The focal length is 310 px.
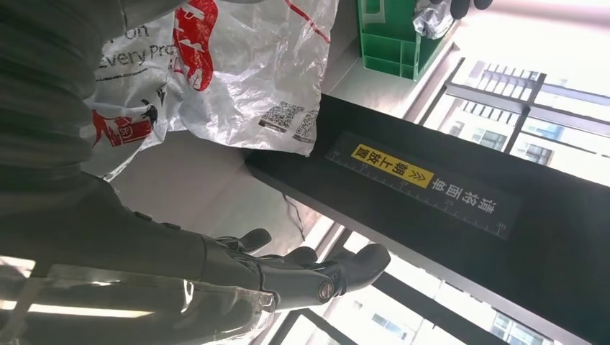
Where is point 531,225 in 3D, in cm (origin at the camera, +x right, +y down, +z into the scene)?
(19.2, 4.1, 25.8)

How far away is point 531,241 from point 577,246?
3.1 cm

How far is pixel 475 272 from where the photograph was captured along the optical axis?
249 millimetres

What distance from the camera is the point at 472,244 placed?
260mm

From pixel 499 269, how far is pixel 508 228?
3.8cm

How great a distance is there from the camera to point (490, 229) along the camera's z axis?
0.26m

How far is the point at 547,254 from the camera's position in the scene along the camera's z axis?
9.62 inches

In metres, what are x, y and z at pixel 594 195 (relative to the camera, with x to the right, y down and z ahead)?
(0.247, 0.016, 0.260)

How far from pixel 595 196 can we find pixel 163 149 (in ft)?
1.22

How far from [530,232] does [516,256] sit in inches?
1.01

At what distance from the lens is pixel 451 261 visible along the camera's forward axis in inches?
10.14

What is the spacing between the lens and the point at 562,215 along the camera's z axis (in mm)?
257

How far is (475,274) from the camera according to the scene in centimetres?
24.8

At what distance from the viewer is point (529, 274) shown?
240 mm
